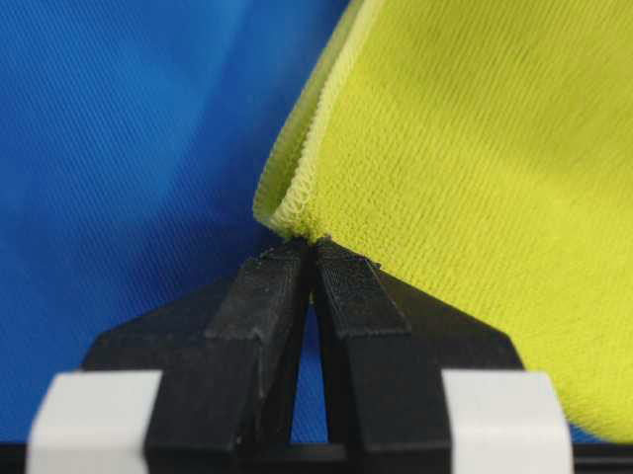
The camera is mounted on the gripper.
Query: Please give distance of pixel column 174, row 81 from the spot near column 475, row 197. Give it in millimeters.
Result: 89 mm
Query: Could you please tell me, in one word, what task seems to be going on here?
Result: Grasping
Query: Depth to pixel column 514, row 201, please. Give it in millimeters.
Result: 173 mm
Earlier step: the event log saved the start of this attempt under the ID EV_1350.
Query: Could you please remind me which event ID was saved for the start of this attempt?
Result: EV_1350
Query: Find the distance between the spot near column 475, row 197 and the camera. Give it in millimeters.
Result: 171 mm
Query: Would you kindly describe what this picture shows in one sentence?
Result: A dark two-fingered gripper with pale pads at its base is at the edge of a yellow fabric-like item that lies over a blue surface.
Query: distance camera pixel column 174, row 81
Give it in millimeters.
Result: 174 mm
